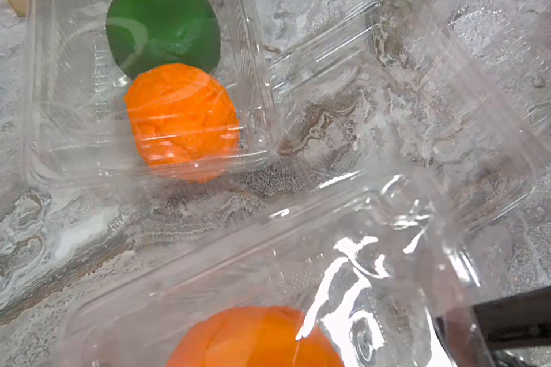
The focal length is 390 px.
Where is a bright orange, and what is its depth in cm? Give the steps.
Pixel: (182, 112)
Edges: (135, 138), (234, 108)
Apparent size = sqrt((234 - 135)^2 + (138 - 108)^2) = 103 px
Actual size: about 5.8 cm
Depth = focal length * actual size / apparent size = 390 * 5.8 / 103 = 22.0 cm
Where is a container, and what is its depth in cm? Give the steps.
Pixel: (78, 138)
Edges: (28, 55), (262, 51)
Apparent size = sqrt((262 - 28)^2 + (55 - 51)^2) = 234 px
Actual size: about 17.3 cm
Depth = focal length * actual size / apparent size = 390 * 17.3 / 234 = 28.8 cm
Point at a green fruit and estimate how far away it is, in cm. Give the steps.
Pixel: (162, 25)
Edges: (105, 26), (216, 19)
Apparent size = sqrt((216 - 105)^2 + (26 - 19)^2) = 111 px
Actual size: about 6.9 cm
Depth = focal length * actual size / apparent size = 390 * 6.9 / 111 = 24.2 cm
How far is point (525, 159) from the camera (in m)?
0.306
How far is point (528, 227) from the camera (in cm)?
28.4
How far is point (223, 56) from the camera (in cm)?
30.6
